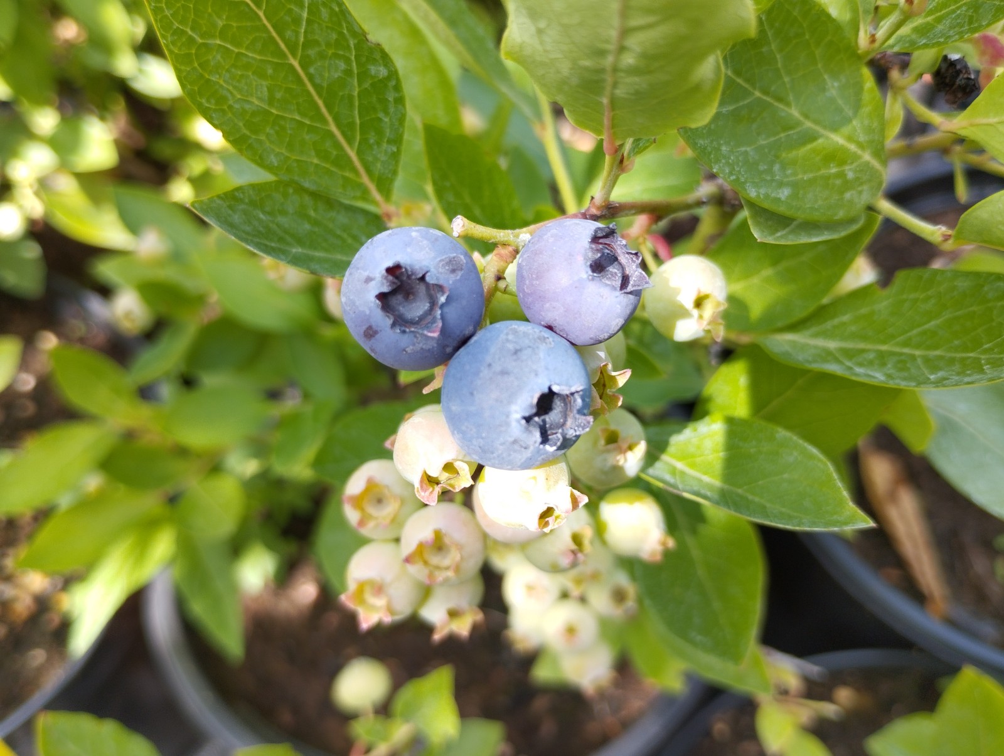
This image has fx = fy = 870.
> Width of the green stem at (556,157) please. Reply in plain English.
Close to 0.003 meters.
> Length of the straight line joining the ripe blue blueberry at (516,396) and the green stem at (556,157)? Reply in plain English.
About 0.070 meters, straight-line.
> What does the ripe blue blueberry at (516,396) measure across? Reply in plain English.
Around 0.014 meters, I'd say.
